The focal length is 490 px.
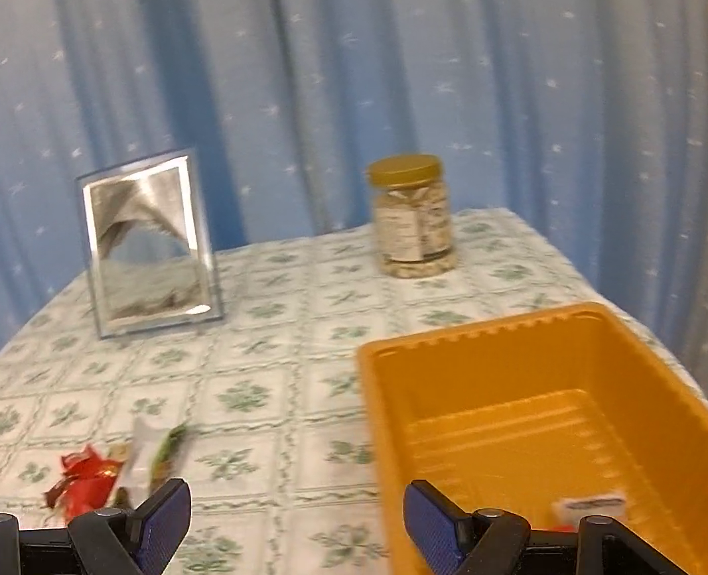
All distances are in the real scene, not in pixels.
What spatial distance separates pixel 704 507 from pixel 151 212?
614mm

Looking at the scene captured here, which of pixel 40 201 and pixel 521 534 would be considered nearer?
pixel 521 534

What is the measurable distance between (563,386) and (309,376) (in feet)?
0.753

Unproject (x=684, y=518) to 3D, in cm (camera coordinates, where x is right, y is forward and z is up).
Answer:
(21.5, 23.8, -13.1)

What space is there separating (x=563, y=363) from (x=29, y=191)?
0.955 m

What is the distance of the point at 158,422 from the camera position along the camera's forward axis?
42.5 cm

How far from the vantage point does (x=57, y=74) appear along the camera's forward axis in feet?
2.403

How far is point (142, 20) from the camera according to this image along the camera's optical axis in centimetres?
72.7

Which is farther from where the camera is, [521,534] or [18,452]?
[18,452]

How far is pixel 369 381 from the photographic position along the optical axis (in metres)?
0.334

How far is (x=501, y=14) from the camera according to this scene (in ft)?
2.539

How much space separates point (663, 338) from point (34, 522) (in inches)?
51.16

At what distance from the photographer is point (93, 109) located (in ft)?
2.570

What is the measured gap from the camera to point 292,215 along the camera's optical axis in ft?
2.766

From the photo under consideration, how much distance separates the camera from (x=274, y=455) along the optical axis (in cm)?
36.9

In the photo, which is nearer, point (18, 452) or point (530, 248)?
point (18, 452)

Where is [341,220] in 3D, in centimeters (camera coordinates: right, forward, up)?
(-2.1, 87.2, 11.8)

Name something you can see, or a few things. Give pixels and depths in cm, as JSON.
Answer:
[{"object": "orange tray", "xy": [432, 363], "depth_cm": 37.4}]
